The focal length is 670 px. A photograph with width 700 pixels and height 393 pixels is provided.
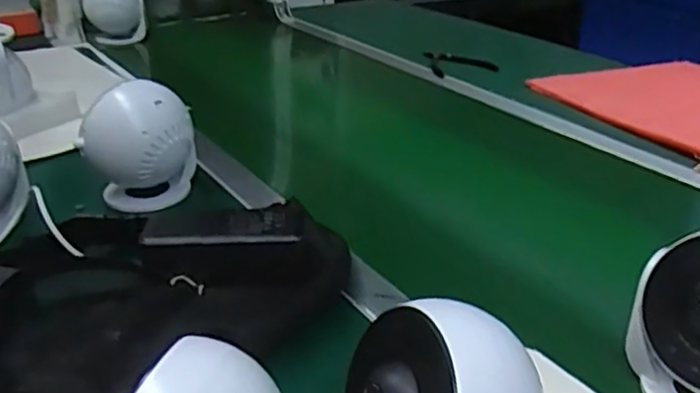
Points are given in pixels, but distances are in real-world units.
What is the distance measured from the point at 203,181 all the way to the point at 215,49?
69.9 cm

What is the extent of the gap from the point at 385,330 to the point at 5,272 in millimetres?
335

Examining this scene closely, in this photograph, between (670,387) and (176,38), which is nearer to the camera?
(670,387)

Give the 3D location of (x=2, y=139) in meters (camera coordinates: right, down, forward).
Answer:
(-0.314, -0.053, 0.624)

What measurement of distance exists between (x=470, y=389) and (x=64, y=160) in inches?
25.74

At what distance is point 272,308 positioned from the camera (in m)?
0.505

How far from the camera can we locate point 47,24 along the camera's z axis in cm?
131.7

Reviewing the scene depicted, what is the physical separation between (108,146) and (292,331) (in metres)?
0.284

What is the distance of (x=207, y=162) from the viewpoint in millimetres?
783

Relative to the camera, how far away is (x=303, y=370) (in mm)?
464

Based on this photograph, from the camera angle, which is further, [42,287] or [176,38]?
[176,38]

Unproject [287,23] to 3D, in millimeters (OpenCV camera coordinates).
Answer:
(-143, -403, 1539)

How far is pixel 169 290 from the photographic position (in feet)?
1.744

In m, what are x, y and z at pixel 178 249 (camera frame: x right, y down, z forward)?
(-0.133, 0.040, 0.534)

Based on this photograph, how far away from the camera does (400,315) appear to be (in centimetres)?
34.6

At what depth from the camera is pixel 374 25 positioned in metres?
1.545

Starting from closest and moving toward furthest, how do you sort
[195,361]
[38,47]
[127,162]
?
[195,361], [127,162], [38,47]

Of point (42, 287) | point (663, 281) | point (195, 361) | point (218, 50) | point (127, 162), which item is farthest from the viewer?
point (218, 50)

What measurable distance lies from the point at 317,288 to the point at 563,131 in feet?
1.581

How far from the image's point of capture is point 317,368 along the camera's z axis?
1.533 feet

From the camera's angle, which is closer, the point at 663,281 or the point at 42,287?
the point at 663,281

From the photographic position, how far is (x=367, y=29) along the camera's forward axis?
1543 millimetres

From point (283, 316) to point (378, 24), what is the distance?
115.8cm
